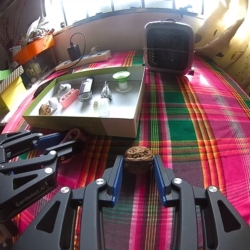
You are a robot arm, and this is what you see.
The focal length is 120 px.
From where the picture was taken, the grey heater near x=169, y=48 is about 200 mm away.
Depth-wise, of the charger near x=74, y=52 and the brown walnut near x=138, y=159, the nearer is the brown walnut.
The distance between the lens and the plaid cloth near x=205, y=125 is 153 mm.
